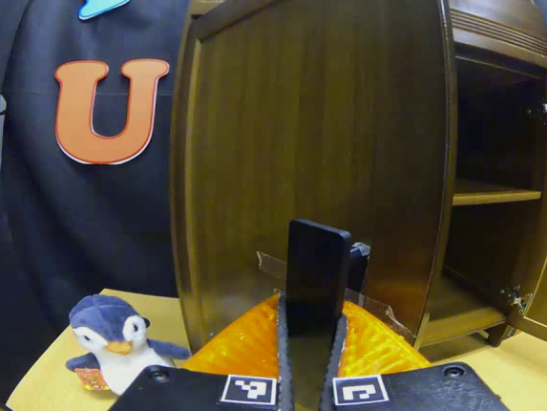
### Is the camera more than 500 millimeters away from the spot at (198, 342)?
No.

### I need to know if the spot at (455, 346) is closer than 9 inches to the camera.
No.

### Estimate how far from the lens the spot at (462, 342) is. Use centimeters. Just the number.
47.1

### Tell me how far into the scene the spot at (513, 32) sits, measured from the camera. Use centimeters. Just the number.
26.9

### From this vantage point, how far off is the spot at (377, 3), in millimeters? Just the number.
112

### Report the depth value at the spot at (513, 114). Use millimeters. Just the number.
388

